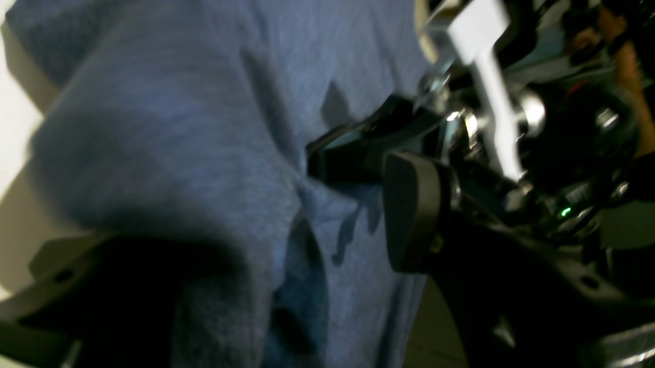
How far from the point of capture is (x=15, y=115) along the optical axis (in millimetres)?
92

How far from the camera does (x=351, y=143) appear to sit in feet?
0.639

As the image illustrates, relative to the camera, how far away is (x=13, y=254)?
0.087 m

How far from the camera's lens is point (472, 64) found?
177 millimetres

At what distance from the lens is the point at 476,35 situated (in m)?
0.173

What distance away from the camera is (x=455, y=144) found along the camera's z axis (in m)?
0.186

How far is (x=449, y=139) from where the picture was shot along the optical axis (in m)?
0.184

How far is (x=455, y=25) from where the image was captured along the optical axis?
16.8 cm

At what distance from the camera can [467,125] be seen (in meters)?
0.184
